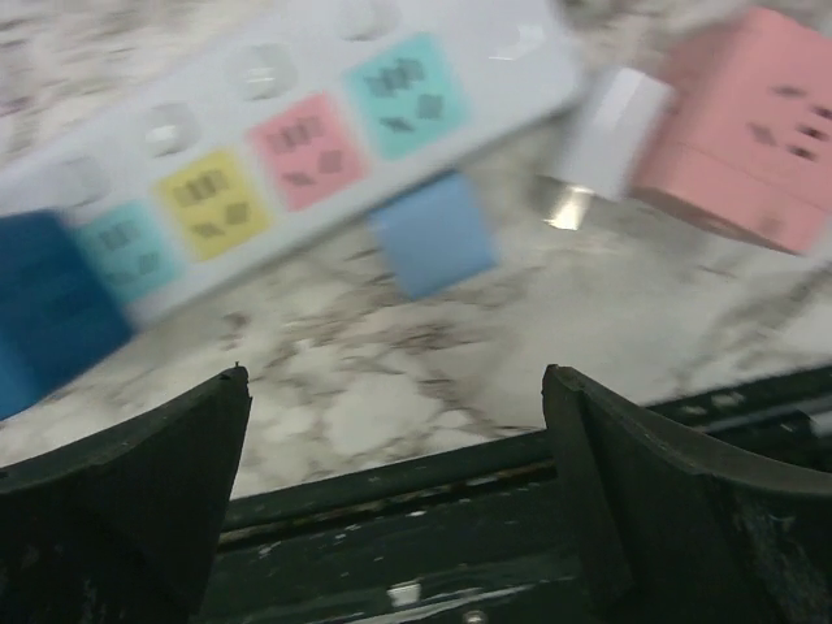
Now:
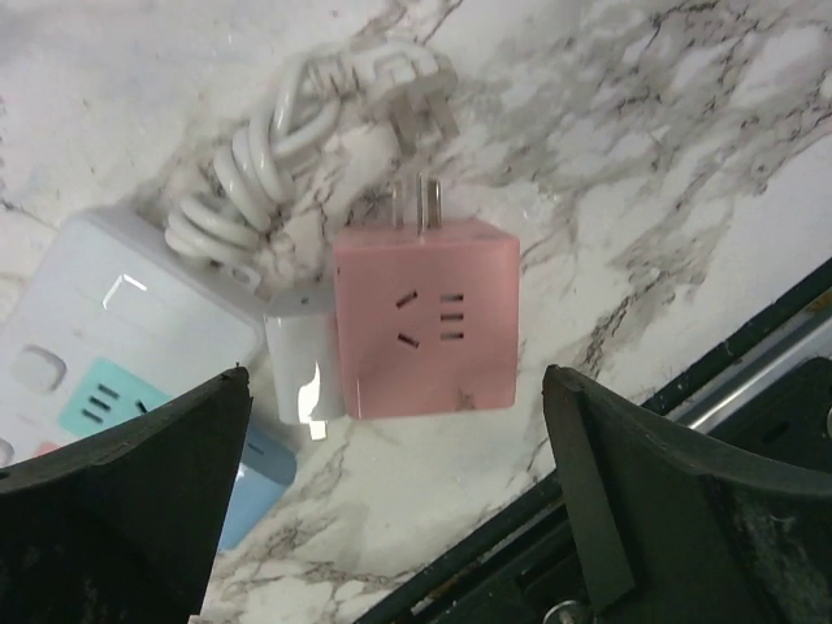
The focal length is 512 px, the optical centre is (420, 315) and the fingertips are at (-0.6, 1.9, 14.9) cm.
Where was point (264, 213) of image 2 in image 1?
out of view
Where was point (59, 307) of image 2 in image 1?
out of view
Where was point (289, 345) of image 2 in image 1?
[626, 101]
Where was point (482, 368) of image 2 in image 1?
[805, 200]
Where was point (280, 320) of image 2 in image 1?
[633, 72]
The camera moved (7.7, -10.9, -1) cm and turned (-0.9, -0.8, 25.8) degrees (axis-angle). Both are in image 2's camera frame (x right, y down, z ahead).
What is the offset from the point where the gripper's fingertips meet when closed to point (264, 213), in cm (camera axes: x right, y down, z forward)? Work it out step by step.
Same point in image 1: out of view, so can't triangulate
Estimated depth ≈ 18.8 cm
Right of the camera = (x − centre x) × depth ÷ focal length = (264 − 420) × 18.8 ÷ 512 = -5.7 cm
Down from the camera = (y − centre y) × depth ÷ focal length = (213 − 315) × 18.8 ÷ 512 = -3.7 cm
From the fingertips = (right, down, depth) − fingertips = (-5.7, -3.7, 18.8) − (-0.6, 1.9, 14.9) = (-5.1, -5.6, 3.9) cm
Between the fingers? no
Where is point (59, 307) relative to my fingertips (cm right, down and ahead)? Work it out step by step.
Same point in image 1: out of view, so can't triangulate
Estimated depth ≈ 17.8 cm
Right of the camera ≈ -12.7 cm
Down from the camera ≈ -0.3 cm
From the fingertips = (right, down, depth) − fingertips = (-12.7, -0.3, 17.8) − (-0.6, 1.9, 14.9) = (-12.1, -2.2, 2.9) cm
Between the fingers? no
